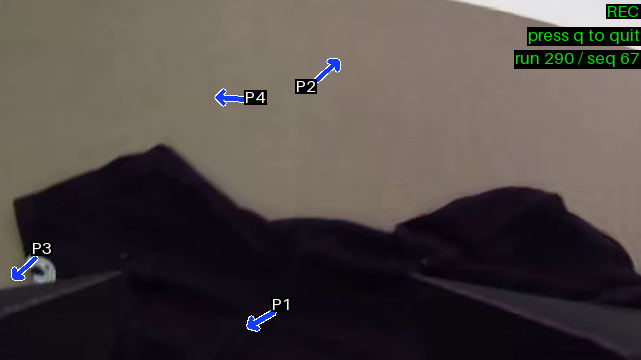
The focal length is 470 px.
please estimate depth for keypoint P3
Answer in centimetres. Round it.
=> Its depth is about 29 centimeters.
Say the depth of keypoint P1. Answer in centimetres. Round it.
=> Roughly 31 centimeters.
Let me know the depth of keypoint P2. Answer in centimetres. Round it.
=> About 39 centimeters from the camera.
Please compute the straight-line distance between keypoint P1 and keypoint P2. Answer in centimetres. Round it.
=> Approximately 23 centimeters.
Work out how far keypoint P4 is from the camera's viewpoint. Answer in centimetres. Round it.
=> I'd estimate 36 centimeters.
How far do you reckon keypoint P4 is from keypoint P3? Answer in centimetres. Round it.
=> That's roughly 21 centimeters.
